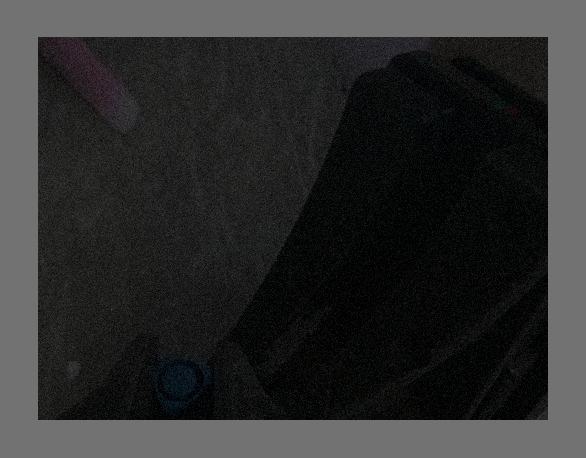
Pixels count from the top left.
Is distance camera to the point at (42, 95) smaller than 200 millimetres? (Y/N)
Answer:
N
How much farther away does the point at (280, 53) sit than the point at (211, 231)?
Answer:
around 115 millimetres
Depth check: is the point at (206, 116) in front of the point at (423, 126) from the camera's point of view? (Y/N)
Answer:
N
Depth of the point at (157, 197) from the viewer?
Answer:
around 399 millimetres
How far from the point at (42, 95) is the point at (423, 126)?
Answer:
around 260 millimetres
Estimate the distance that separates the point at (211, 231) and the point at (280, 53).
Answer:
around 196 millimetres
